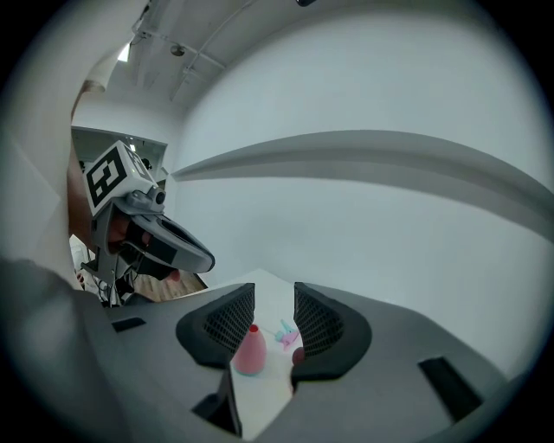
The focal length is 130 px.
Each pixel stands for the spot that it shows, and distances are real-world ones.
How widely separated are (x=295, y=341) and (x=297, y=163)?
807mm

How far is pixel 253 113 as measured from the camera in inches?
29.01

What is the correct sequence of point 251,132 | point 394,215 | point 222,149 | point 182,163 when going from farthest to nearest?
point 182,163, point 222,149, point 251,132, point 394,215

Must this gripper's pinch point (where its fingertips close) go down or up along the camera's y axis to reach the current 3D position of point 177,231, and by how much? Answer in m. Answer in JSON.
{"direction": "up", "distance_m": 0.036}

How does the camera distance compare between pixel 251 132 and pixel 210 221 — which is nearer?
pixel 251 132

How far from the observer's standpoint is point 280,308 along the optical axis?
1.519 feet

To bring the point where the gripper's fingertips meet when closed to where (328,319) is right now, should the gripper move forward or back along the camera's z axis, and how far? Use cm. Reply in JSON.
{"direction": "back", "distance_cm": 4.2}

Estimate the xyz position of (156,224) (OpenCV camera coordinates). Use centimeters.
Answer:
(-13.6, 0.6, 12.1)

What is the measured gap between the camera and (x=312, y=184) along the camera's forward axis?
0.657 meters

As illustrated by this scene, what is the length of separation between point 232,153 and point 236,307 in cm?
104.8

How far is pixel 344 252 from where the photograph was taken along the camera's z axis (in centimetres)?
54.3

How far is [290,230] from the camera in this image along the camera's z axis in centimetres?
72.2

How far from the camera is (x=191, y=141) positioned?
5.013 feet

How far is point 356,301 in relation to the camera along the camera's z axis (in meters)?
0.066

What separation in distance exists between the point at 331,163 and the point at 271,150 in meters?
0.383

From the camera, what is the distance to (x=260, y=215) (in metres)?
0.869

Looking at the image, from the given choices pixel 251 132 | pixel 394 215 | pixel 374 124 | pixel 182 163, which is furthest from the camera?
pixel 182 163

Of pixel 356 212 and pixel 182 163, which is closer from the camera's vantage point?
pixel 356 212

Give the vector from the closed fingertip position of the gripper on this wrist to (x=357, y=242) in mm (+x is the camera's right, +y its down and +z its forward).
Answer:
(366, 48, 407)

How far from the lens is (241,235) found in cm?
98.0

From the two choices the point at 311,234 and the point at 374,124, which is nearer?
the point at 374,124

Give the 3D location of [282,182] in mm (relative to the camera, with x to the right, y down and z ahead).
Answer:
(47, -226, 770)

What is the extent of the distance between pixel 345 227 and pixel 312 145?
1.439 ft

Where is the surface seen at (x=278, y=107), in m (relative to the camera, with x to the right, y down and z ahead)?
(0.020, -0.634, 0.610)

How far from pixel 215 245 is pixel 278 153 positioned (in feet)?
3.317

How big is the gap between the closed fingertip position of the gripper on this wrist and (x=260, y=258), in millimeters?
783

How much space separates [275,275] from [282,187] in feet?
1.769
